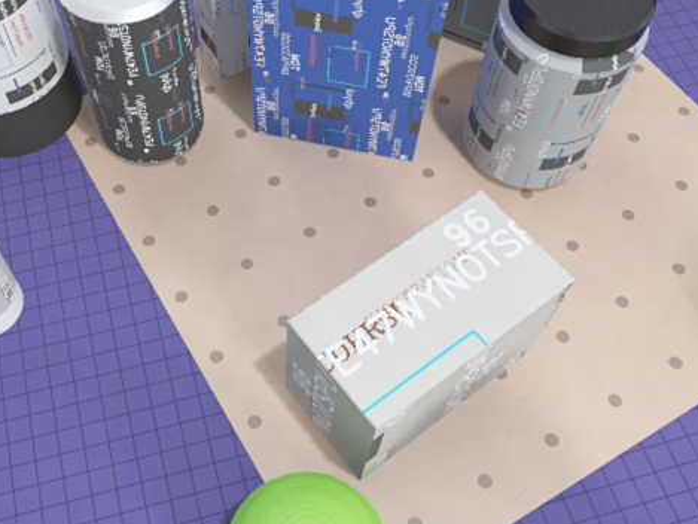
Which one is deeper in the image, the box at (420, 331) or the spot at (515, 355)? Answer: That's the spot at (515, 355).
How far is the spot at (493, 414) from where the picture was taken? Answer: It's about 43.1 centimeters away.
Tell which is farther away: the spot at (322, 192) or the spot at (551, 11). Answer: The farther one is the spot at (322, 192).
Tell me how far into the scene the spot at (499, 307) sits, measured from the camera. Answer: Around 36.9 centimeters.
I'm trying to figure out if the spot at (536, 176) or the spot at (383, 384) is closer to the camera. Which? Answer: The spot at (383, 384) is nearer.
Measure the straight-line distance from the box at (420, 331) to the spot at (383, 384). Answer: 3.0 centimeters or so.
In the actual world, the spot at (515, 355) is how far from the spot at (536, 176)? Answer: It's about 11.5 centimeters.
